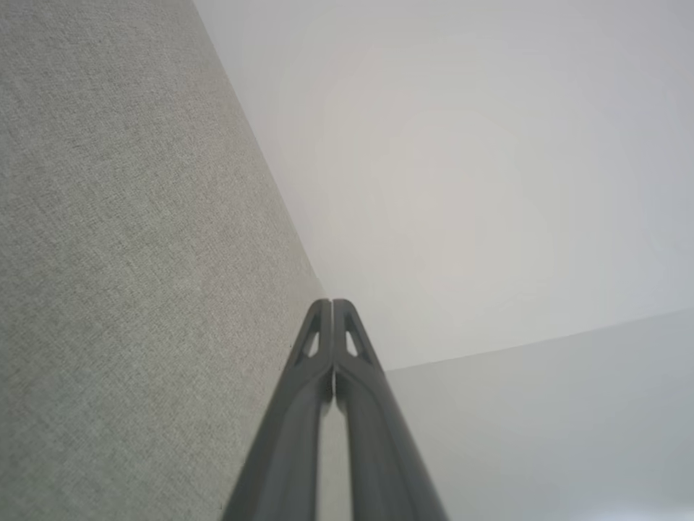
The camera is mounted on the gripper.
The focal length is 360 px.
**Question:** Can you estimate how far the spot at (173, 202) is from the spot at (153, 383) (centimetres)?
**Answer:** 11.7 cm

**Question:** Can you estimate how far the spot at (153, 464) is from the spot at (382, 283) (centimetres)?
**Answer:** 60.2 cm

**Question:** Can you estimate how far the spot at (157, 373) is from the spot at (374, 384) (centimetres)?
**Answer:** 15.9 cm

